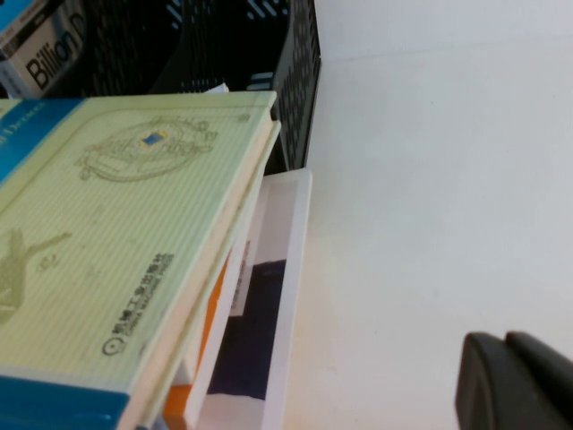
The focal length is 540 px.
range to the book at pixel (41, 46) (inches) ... 18
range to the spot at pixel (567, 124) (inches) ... 17
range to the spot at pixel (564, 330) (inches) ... 11
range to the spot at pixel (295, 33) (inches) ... 17
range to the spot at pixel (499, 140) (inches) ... 17
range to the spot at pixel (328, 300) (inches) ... 13
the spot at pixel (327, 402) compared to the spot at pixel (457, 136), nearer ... spot at pixel (327, 402)
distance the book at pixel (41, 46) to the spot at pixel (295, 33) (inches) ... 8
